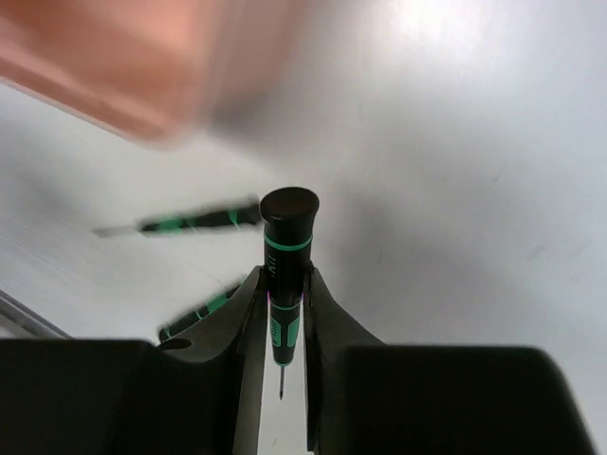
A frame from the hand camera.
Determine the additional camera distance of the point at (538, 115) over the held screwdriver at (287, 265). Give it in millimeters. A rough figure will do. about 58 mm
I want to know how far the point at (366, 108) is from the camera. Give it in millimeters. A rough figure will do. about 207 mm
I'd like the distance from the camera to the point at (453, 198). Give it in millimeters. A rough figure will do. about 212 mm
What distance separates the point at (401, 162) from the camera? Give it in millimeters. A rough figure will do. about 212 mm
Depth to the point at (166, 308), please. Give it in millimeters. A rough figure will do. about 307 mm
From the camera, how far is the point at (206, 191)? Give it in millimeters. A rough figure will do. about 254 mm
